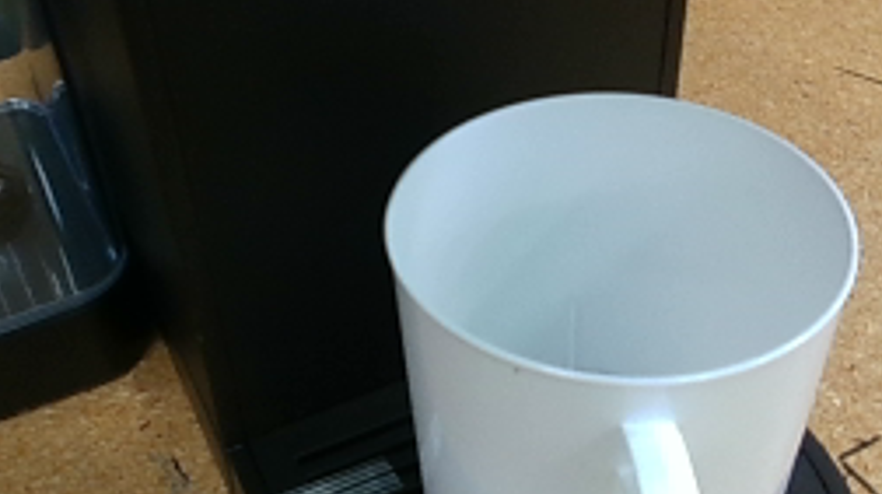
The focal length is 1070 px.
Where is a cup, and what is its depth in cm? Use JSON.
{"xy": [624, 268], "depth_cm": 21.6}
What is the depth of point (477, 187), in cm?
20.3
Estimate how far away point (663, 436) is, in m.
0.145
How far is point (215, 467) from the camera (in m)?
0.281
